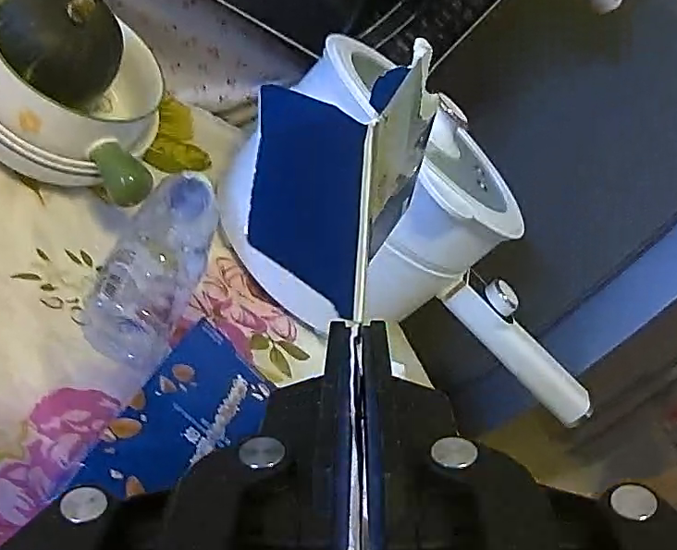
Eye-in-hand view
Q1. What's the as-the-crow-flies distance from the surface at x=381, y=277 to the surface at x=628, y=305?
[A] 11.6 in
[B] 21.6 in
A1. [A] 11.6 in

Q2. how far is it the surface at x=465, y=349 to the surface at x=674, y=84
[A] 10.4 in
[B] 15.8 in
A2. [B] 15.8 in

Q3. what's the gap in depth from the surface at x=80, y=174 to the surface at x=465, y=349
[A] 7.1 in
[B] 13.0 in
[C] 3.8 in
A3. [B] 13.0 in

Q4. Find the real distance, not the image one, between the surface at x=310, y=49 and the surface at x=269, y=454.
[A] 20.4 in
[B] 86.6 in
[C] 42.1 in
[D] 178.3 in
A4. [A] 20.4 in

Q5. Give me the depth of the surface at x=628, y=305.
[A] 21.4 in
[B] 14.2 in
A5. [A] 21.4 in

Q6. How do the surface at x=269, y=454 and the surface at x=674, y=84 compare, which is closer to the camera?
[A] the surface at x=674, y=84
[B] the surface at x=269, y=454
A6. [B] the surface at x=269, y=454

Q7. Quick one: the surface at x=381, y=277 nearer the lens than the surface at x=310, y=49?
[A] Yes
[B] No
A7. [A] Yes

